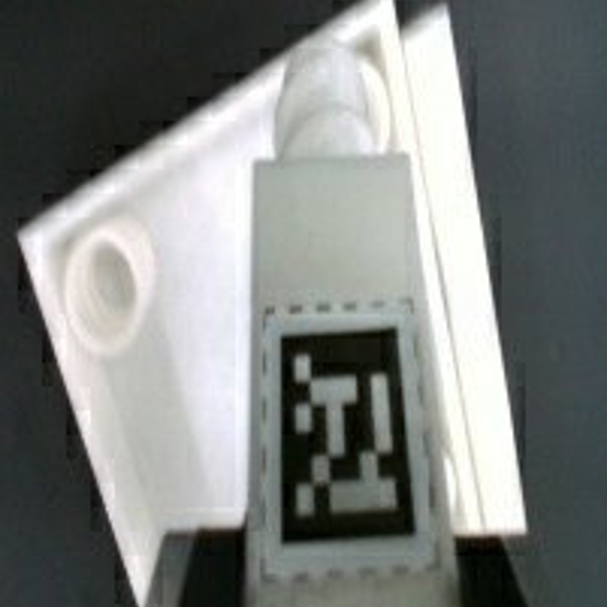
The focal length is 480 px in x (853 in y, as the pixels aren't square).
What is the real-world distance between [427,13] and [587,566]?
0.682 feet

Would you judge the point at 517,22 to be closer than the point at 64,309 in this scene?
No

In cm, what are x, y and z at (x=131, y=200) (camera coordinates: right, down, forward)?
(-8.0, -2.7, 22.5)

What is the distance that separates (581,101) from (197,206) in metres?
0.197

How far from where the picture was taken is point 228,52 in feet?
0.738

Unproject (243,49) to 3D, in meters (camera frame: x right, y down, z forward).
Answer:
(-0.028, -0.067, 0.225)

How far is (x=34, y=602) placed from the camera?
25.2 cm

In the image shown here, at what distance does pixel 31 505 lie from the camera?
0.245 meters

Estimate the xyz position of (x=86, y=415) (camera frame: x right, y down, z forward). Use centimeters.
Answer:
(-9.9, 2.9, 21.9)

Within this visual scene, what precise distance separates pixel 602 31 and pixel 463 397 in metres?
0.128

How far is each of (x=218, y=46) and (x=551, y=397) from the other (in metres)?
0.207

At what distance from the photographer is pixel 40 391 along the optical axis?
0.778 ft

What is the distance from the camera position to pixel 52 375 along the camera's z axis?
0.237 m

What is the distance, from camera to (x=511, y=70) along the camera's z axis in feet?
0.783

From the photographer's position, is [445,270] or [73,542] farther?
[73,542]

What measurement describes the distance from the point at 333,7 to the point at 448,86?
0.192ft

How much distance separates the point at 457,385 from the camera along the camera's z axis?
9.01 inches

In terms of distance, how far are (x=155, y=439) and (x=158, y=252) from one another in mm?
54

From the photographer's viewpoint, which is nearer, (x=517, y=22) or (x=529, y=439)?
(x=517, y=22)

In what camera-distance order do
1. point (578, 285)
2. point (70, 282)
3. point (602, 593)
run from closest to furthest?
point (70, 282) < point (578, 285) < point (602, 593)

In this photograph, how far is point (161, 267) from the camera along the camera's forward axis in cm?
23.2

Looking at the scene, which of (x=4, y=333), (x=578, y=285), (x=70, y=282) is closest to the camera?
(x=70, y=282)

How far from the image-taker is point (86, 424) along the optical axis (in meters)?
0.220
